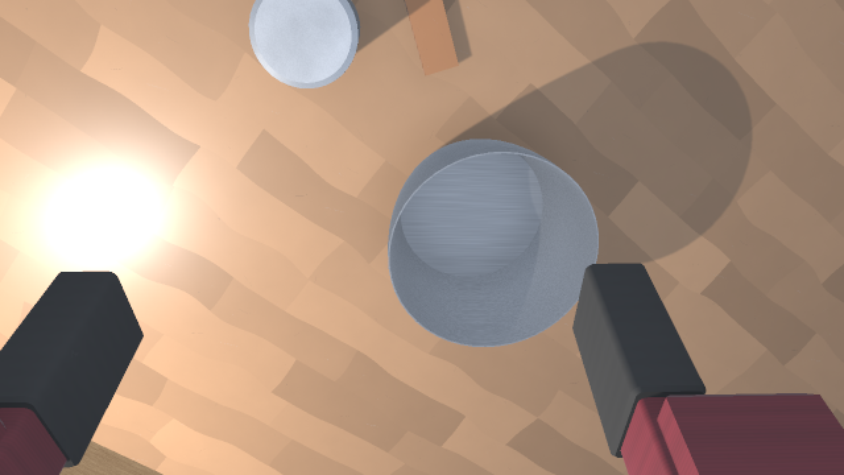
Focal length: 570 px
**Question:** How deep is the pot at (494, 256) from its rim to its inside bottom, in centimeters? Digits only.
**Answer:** 10.1

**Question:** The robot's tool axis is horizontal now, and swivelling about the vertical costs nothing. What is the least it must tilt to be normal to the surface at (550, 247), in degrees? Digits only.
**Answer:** 11

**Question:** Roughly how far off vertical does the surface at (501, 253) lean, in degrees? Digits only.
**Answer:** 90

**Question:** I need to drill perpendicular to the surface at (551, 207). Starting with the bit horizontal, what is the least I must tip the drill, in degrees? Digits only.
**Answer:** 13

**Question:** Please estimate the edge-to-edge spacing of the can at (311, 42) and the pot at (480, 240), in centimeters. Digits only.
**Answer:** 9.3

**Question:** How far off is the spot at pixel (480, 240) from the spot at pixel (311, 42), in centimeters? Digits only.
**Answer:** 25.9

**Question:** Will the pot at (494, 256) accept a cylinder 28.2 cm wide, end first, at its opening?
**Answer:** No.

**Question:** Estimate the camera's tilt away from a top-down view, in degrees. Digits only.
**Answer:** 23

